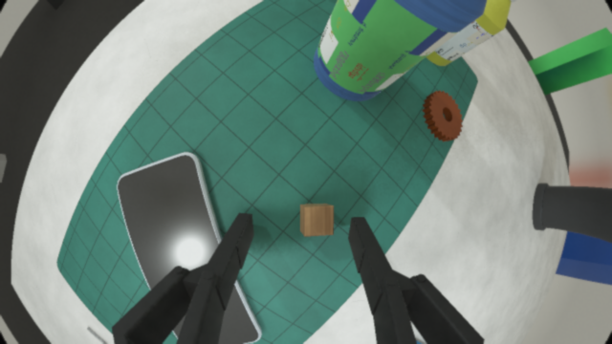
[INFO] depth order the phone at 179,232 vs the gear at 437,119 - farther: gear
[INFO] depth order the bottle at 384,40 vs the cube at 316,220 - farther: cube
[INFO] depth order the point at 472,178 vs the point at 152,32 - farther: point at 472,178
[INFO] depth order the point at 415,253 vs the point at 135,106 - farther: point at 415,253
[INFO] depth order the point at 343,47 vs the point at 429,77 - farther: point at 429,77
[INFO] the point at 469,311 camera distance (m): 0.180
